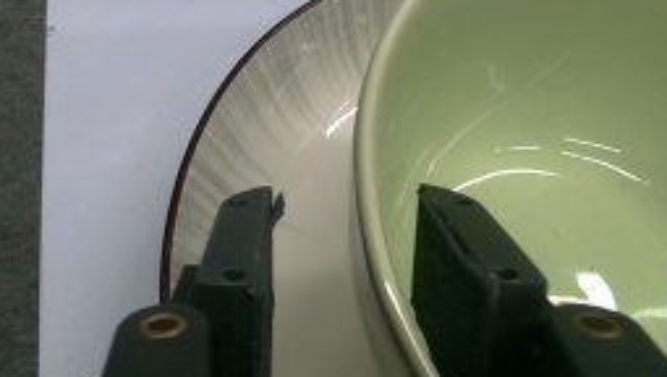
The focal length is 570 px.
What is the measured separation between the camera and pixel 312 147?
14.8 centimetres

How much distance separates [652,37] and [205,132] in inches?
3.95

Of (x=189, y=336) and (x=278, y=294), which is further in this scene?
(x=278, y=294)

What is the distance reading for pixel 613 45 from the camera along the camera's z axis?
13.3 cm

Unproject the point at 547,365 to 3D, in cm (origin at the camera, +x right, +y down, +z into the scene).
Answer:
(2.5, 2.1, 6.7)

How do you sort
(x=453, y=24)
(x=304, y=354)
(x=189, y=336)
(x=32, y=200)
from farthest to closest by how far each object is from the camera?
(x=32, y=200)
(x=304, y=354)
(x=453, y=24)
(x=189, y=336)

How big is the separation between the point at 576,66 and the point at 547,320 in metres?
0.086

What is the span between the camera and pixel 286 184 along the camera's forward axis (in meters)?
0.143

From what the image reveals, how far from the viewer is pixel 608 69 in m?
0.137

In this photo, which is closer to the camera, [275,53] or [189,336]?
[189,336]

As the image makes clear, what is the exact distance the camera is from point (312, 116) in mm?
149

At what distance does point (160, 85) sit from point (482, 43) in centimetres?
8.8

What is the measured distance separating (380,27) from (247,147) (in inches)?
2.03

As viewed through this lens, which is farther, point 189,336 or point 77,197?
point 77,197

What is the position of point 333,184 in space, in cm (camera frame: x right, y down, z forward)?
(0.0, -0.1, 14.8)

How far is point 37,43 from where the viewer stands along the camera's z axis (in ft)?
2.828

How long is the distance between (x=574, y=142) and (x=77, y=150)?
0.128 metres

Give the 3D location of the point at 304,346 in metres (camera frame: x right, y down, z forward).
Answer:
(-0.007, 0.037, 0.132)

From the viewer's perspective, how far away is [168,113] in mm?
156

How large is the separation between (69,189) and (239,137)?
49 mm

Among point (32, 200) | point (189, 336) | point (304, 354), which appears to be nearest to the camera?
point (189, 336)

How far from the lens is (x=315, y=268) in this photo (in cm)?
14.0

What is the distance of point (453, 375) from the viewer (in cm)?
8.0
